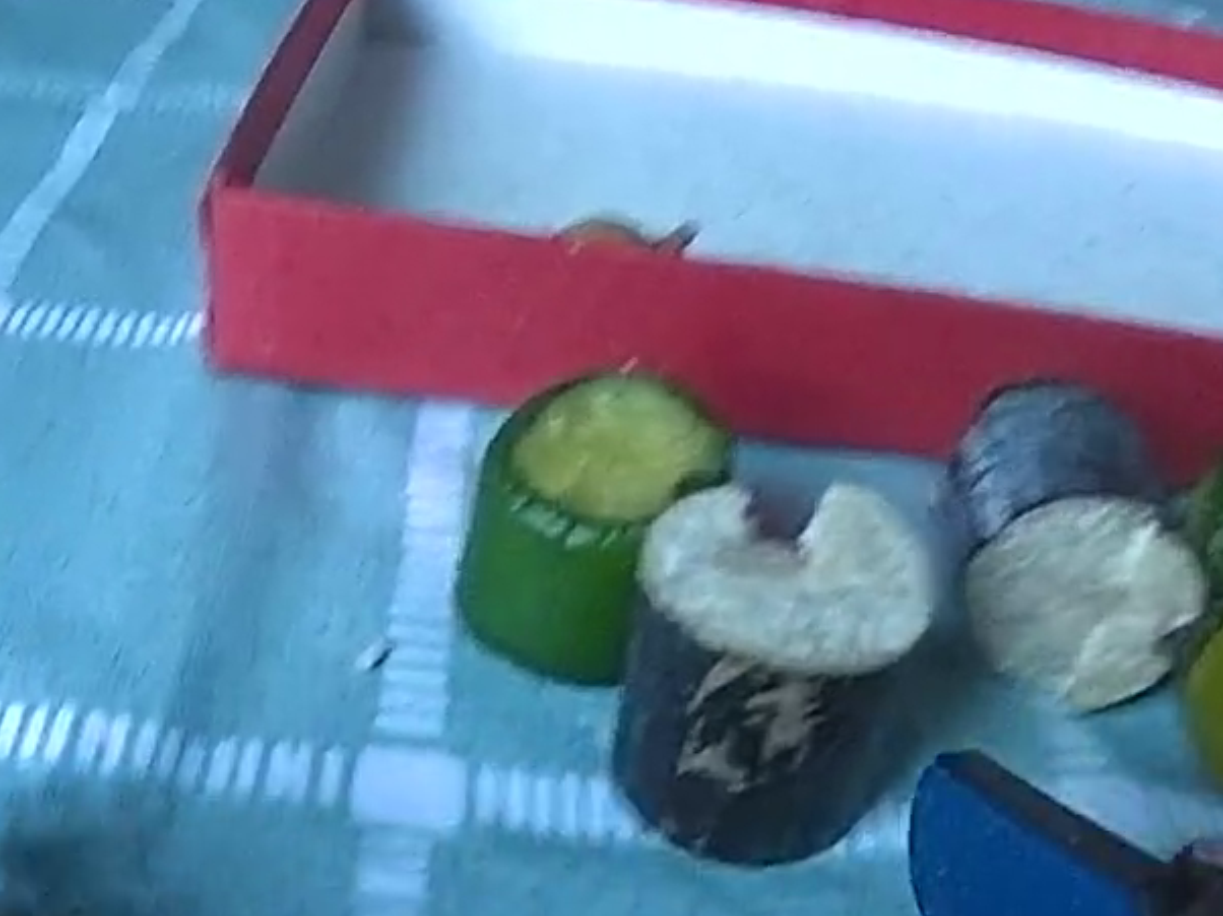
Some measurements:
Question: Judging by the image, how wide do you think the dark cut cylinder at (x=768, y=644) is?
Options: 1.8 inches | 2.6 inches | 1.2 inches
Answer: 1.2 inches

